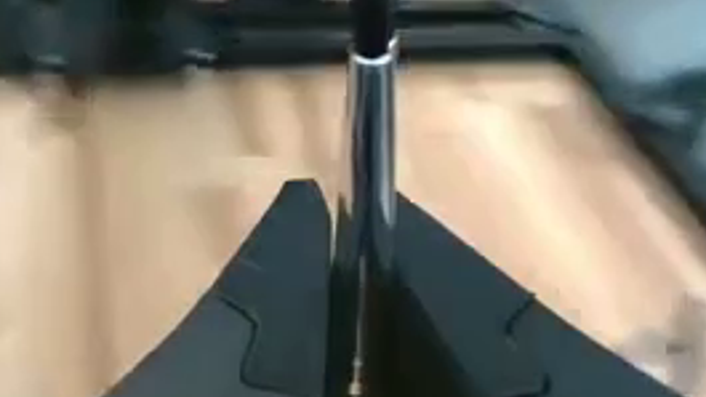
Report the depth value at the thin paintbrush located at (x=368, y=89). Report lengths in m. Answer in a sentence.
The depth is 0.091 m.
Judge whether the point at (x=459, y=91) lies more than 0.4 m away from the camera.
Yes.
Compare the depth of the point at (x=486, y=379) and the point at (x=408, y=126); which is closer to the camera? Tell me briefly.
The point at (x=486, y=379).
Can you tell if the point at (x=608, y=307) is closer to the camera than the point at (x=278, y=89)?
Yes.
